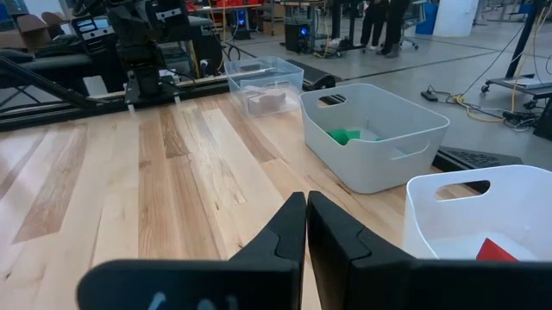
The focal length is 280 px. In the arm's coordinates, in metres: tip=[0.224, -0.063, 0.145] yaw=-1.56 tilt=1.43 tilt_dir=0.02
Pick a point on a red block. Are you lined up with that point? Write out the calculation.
Red block: at (493, 253)
Where the gripper would land if lowered straight down: below the picture
Offset right in the picture ≈ 0.164 m
Offset up in the picture ≈ 0.077 m
Picture right, in the arm's axes = (cos(yaw), sin(yaw)) = (cos(-1.56), sin(-1.56)) = (0.011, -1.000)
Picture up, in the arm's axes = (-sin(yaw), cos(yaw)) = (1.000, 0.011)
Move = offset right × picture right + offset up × picture up = 0.164 × (0.011, -1.000) + 0.077 × (1.000, 0.011) = (0.079, -0.163) m
Target = tip + move = (0.224, -0.063) + (0.079, -0.163) = (0.303, -0.226) m
Distance to move = √(0.079² + (-0.163)²) = 0.181 m
Lined up (within 0.02 m)? 0.181 ≥ 0.02, so no
